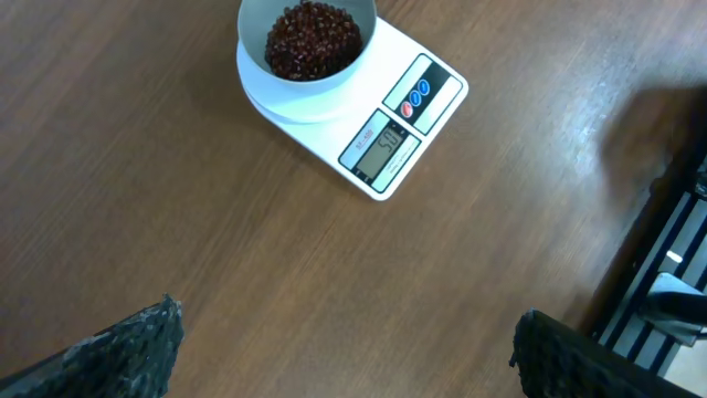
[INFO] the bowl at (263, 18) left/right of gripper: left
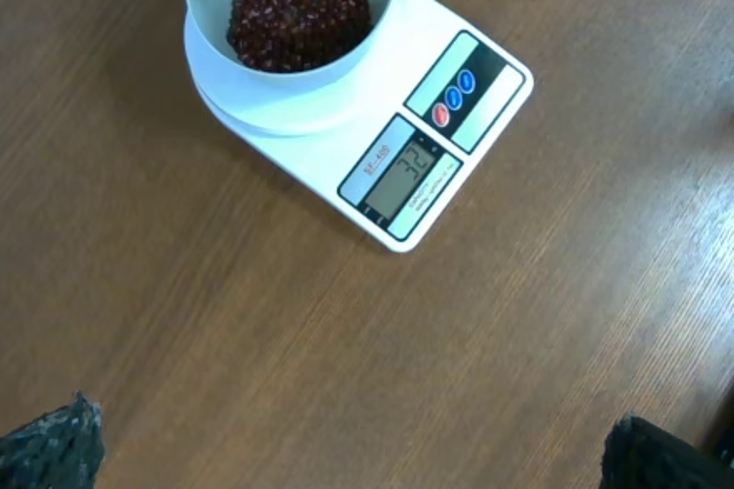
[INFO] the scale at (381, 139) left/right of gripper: right
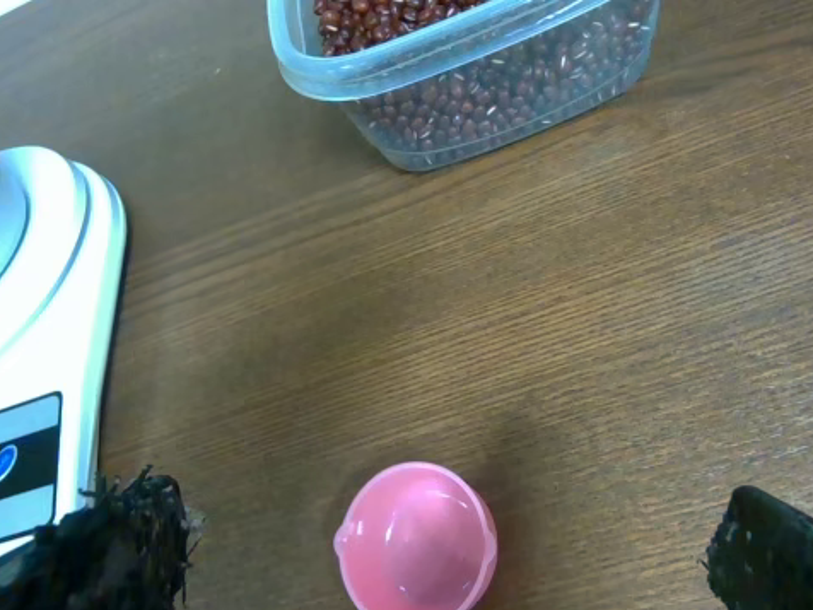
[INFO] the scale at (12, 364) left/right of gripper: left
